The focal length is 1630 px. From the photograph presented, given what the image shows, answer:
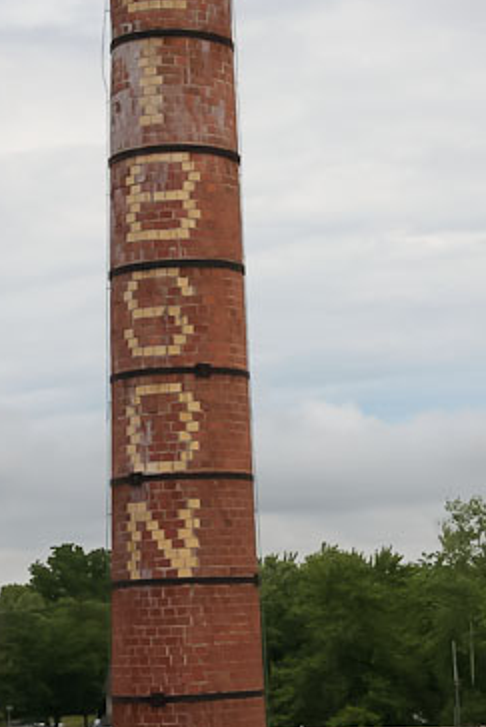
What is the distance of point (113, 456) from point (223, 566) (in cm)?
144

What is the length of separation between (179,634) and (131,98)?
492 cm

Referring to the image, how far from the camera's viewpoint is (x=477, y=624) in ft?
260

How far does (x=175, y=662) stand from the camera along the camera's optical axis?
14.3 m

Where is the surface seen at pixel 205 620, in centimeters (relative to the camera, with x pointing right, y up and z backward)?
(-34, -229, -1444)

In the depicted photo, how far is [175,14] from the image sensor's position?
1509 cm

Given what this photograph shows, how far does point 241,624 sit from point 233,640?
0.18 metres

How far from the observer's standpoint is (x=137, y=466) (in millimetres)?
14679

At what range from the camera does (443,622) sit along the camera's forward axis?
7995cm

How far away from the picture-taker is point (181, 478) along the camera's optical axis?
14573mm

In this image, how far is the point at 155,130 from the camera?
1494 centimetres

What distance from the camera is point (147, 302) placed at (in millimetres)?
14755

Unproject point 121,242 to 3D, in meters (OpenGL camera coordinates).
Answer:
(-1.12, 1.11, -14.99)

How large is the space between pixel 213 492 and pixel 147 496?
0.60 m

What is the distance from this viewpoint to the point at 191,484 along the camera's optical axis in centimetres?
1459

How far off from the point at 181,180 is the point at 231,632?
13.5ft

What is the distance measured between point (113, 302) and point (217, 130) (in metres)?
1.87

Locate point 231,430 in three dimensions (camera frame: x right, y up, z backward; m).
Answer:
(-0.11, -0.61, -14.89)
